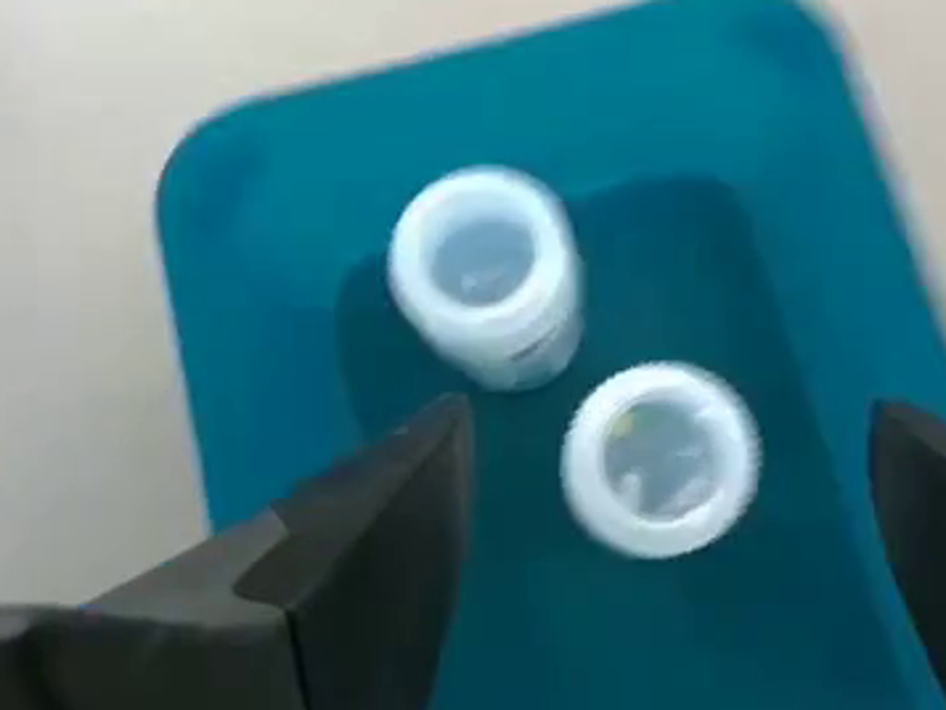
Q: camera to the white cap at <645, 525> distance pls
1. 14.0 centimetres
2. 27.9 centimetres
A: 1.
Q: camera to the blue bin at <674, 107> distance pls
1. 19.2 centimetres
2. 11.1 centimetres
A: 1.
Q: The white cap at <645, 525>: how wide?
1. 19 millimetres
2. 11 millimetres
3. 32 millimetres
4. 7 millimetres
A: 3.
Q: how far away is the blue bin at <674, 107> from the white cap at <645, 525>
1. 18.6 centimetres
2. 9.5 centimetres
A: 2.
